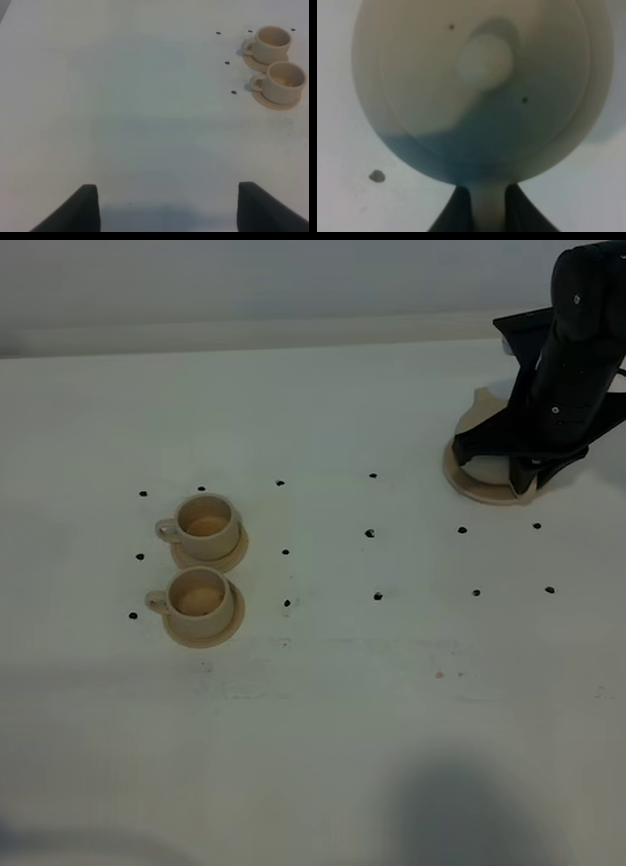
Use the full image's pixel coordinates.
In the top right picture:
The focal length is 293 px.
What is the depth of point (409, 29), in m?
0.136
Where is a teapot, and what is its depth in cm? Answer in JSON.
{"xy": [481, 87], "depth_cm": 14.4}
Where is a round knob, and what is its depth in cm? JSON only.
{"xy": [485, 62], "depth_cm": 14.0}
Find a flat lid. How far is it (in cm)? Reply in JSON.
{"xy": [423, 57], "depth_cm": 14.0}
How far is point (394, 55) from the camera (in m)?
0.141
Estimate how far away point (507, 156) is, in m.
0.156
